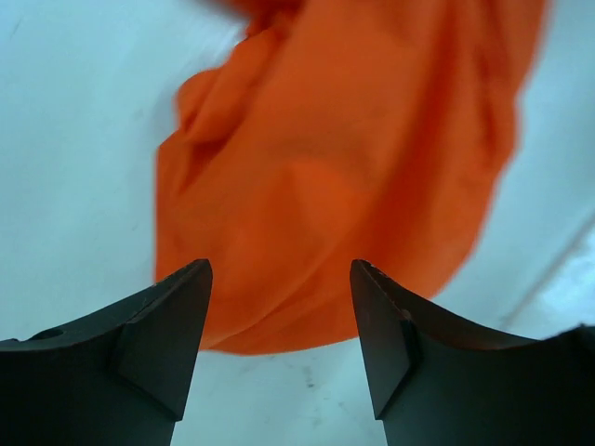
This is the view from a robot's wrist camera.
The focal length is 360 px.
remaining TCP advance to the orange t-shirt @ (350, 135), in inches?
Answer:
4.5 inches
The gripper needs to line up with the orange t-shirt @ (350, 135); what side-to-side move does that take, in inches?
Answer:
Right by 1.7 inches
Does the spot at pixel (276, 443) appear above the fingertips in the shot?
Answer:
No
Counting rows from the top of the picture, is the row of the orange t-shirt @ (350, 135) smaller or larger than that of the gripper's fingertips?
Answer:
Smaller
